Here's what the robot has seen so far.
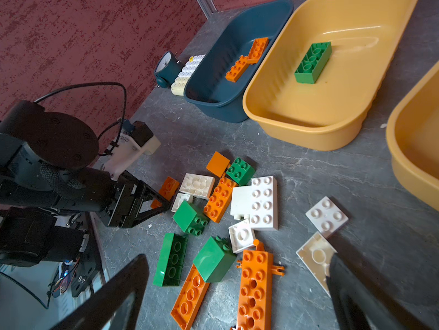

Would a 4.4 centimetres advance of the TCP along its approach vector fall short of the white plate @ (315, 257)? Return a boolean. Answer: True
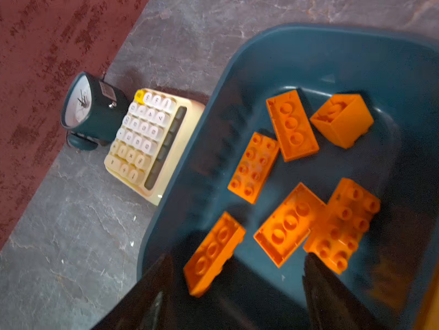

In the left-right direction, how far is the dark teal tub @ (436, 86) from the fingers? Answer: Right by 12.4 centimetres
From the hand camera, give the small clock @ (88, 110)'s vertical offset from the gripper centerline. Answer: Up by 3.5 centimetres
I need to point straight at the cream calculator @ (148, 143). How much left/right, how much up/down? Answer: Left by 10.9 centimetres; up by 0.4 centimetres
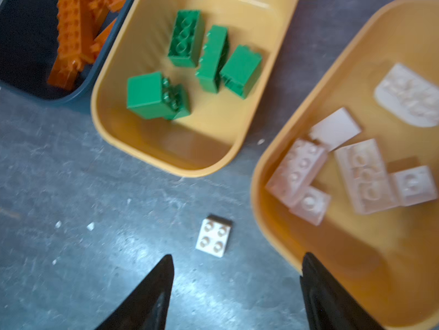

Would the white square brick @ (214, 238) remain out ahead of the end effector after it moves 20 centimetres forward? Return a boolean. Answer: False
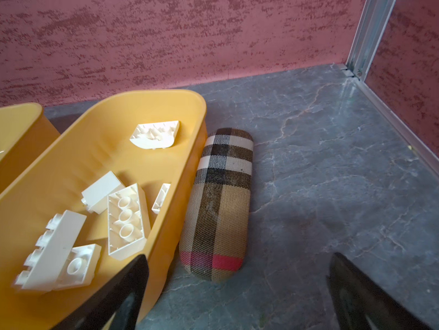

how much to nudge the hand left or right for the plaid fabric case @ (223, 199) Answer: Left by 1.2 centimetres
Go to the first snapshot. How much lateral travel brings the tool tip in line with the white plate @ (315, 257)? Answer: Right by 8.0 centimetres
